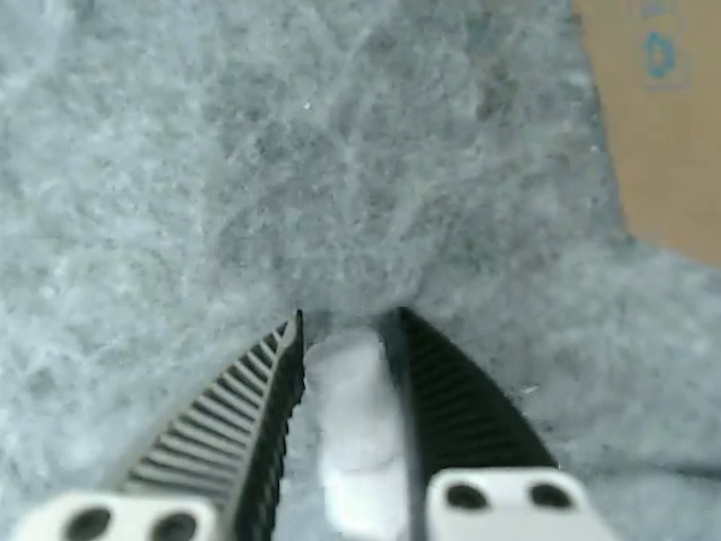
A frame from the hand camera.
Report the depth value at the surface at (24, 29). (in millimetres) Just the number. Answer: 102
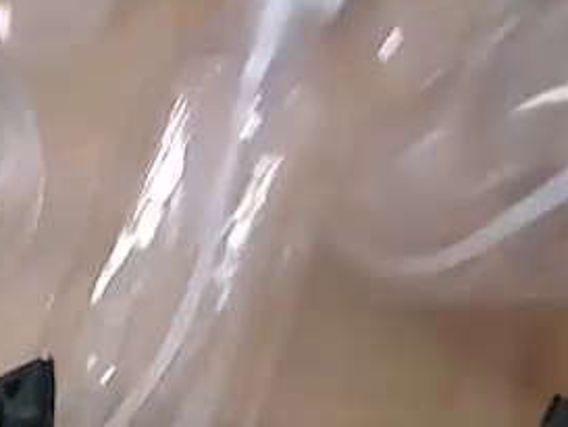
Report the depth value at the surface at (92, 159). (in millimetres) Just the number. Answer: 220
